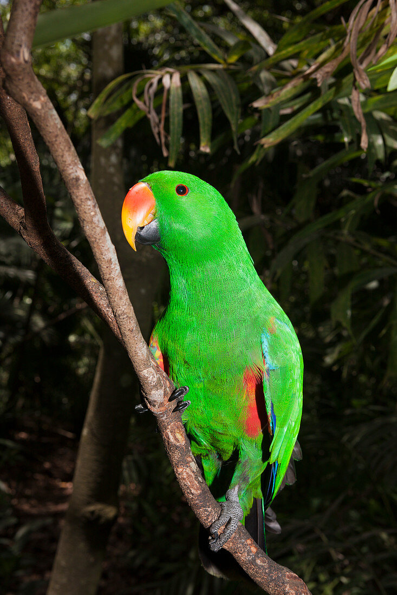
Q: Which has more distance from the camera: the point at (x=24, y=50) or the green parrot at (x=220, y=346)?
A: the green parrot at (x=220, y=346)
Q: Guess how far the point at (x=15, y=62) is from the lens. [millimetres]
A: 198mm
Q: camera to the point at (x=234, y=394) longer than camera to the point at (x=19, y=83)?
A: yes
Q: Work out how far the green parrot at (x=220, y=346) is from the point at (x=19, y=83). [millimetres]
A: 221mm
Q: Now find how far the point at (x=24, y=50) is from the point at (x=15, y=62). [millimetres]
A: 5mm
